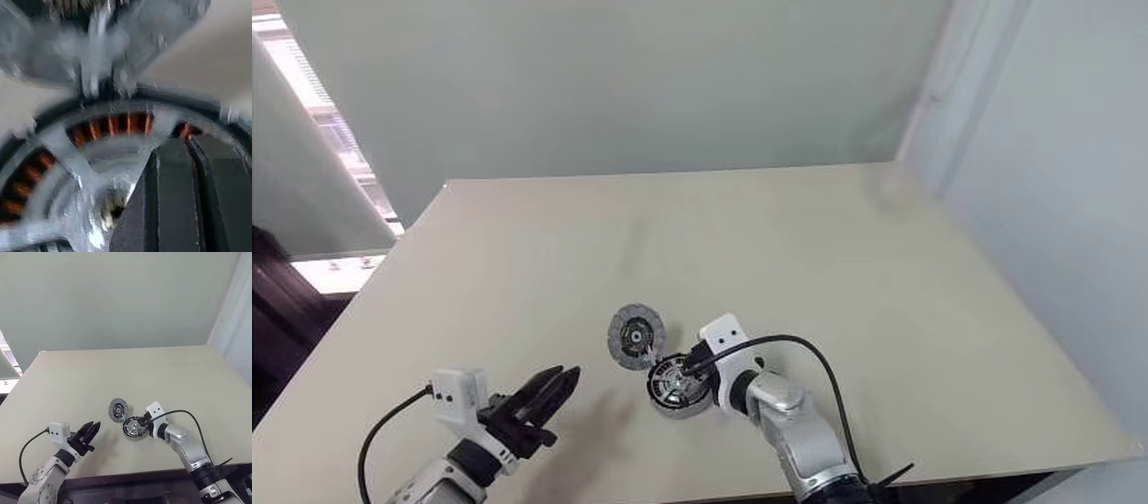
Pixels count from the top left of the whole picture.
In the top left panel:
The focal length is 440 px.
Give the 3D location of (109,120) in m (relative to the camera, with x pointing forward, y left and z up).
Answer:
(0.136, 0.005, 0.002)

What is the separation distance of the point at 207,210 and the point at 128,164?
2.43 inches

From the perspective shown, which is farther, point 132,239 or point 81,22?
point 81,22

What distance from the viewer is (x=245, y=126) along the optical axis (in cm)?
11.6

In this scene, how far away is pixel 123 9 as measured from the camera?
136 millimetres

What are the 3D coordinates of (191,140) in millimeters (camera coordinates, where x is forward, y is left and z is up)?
(94, -14, -3)

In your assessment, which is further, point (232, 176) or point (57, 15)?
point (57, 15)

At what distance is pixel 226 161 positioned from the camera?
3.15 inches

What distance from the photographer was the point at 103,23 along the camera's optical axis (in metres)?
0.136

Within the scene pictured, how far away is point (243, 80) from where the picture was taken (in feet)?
0.553

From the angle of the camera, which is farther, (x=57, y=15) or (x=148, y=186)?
(x=57, y=15)

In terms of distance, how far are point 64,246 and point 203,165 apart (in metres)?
0.057

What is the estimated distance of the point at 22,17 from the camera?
0.134 metres

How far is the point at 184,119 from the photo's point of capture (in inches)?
5.17

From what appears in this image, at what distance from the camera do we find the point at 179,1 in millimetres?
137
